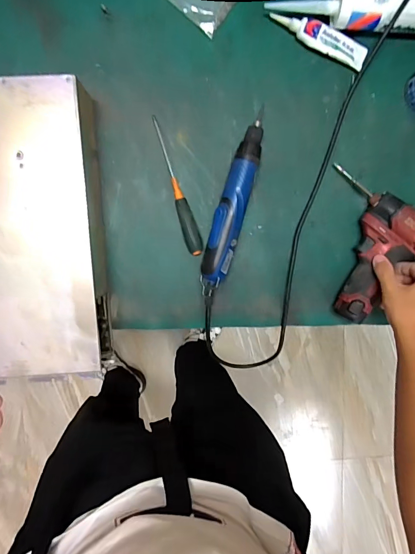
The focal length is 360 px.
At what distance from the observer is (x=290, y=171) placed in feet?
1.82

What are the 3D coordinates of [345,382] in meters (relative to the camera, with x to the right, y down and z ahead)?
(0.525, 0.402, 1.363)

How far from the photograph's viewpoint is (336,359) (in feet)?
4.41

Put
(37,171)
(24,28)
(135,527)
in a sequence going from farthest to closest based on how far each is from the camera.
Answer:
1. (24,28)
2. (37,171)
3. (135,527)

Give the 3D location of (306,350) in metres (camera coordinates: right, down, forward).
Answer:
(0.367, 0.272, 1.339)

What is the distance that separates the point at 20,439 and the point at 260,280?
48.28 inches

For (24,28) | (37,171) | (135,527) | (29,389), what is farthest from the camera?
(29,389)

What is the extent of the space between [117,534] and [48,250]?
0.34 m

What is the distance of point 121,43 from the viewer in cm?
52.7

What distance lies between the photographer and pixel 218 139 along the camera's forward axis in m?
0.55

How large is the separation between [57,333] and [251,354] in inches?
36.19

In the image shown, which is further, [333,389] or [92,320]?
[333,389]

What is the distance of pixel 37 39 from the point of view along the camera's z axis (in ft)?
1.69

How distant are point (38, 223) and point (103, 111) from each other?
19.5 cm

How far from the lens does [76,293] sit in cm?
48.2

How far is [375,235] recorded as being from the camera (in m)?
0.54

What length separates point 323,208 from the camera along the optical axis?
563mm

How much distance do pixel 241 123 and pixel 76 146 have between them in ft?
0.80

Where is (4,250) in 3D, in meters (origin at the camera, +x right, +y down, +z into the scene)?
(-0.270, -0.035, 0.477)

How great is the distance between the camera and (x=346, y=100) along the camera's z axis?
542 mm

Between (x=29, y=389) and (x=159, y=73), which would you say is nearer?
(x=159, y=73)

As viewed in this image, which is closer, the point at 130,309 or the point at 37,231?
the point at 37,231

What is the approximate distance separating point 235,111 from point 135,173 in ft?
0.58
